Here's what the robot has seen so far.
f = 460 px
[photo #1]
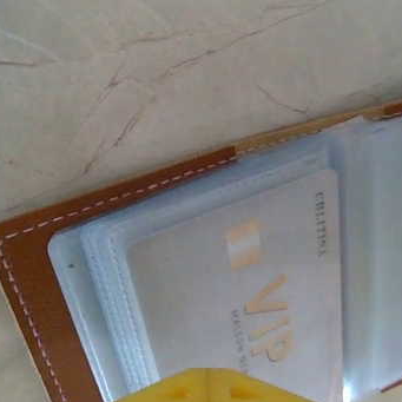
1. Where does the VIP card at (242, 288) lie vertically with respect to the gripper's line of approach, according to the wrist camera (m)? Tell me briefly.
Should be 0.008 m up.
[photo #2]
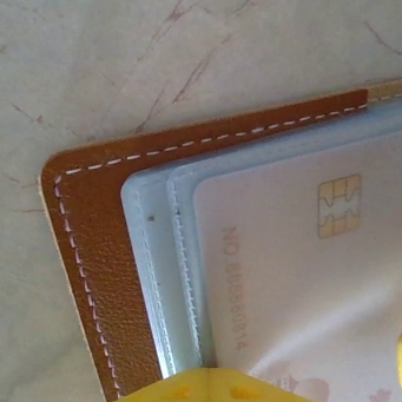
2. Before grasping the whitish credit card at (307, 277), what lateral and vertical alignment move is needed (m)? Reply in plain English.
0.018 m to the right and 0.024 m up, then it's aligned.
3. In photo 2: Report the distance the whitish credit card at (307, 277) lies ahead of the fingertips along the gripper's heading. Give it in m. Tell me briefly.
The whitish credit card at (307, 277) is 0.006 m ahead.
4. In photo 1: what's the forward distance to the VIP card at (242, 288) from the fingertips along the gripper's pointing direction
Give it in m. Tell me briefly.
I'd say 0.026 m.
